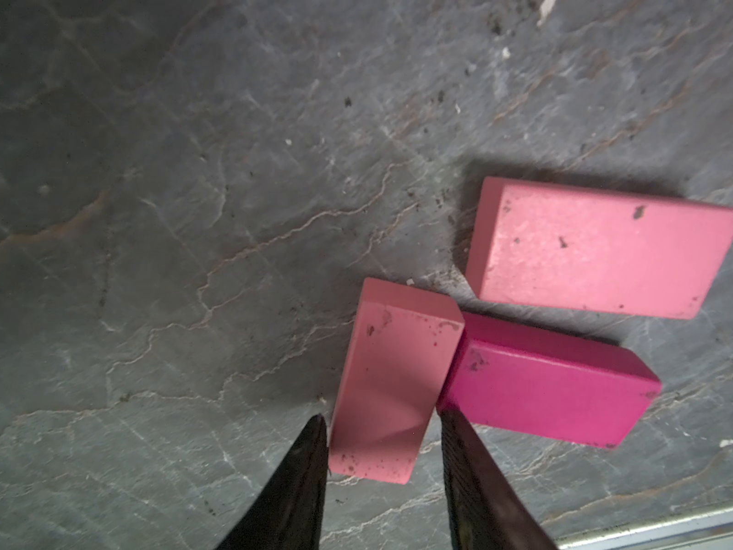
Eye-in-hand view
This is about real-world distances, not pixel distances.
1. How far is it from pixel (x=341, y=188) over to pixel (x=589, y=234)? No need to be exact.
64 millimeters
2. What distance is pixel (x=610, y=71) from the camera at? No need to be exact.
71 millimeters
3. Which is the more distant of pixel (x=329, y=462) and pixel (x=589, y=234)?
pixel (x=329, y=462)
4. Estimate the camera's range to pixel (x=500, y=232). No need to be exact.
71 millimeters
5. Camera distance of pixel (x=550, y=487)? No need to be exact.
125 millimeters
